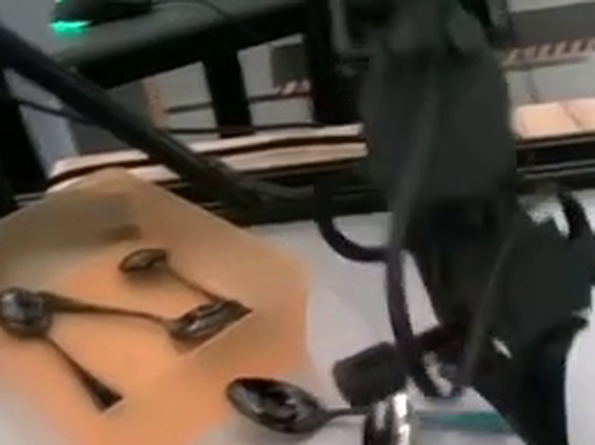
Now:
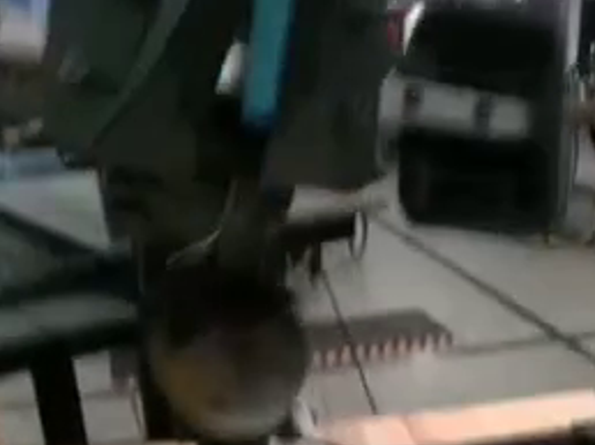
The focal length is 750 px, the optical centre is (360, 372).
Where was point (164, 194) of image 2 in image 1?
moved
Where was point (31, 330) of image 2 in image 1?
[206, 13]
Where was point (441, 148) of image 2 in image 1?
out of view
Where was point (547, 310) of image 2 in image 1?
out of view
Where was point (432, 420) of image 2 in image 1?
out of view
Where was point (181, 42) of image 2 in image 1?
out of view
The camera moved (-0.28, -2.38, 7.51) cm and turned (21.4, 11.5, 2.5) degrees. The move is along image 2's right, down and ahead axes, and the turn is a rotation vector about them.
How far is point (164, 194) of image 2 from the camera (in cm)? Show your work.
Match in image 1: it moved, so can't triangulate
Depth by eye ≈ 16.9 cm
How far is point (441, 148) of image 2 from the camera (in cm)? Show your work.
Match in image 1: out of view, so can't triangulate
Depth by eye ≈ 20.6 cm
